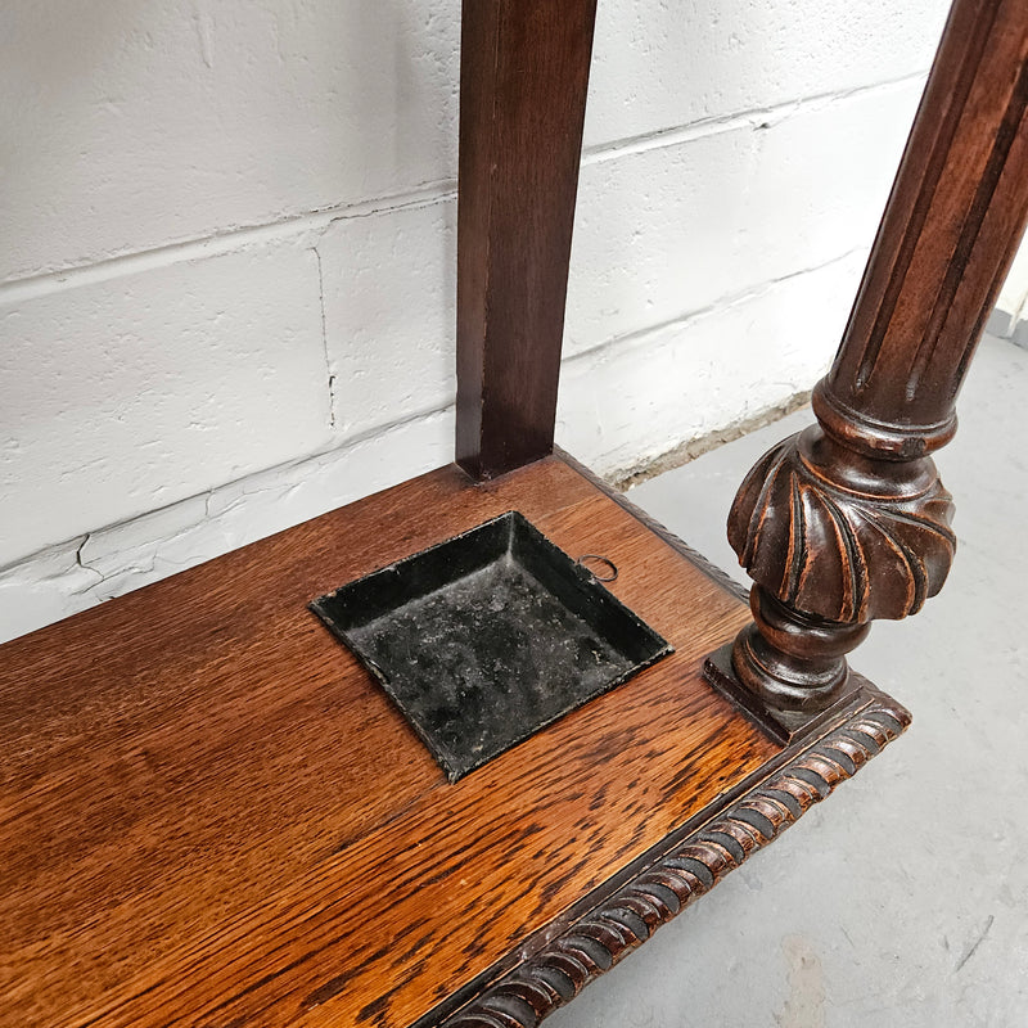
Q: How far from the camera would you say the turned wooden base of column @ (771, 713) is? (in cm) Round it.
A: About 84 centimetres
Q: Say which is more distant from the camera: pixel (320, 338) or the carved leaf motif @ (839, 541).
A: Pixel (320, 338)
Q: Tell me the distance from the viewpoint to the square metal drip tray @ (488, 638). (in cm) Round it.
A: About 92 centimetres
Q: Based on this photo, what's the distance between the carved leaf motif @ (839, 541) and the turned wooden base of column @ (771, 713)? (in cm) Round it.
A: About 16 centimetres
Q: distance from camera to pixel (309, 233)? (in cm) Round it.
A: About 91 centimetres
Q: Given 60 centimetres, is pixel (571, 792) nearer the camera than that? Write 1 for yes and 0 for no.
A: 0
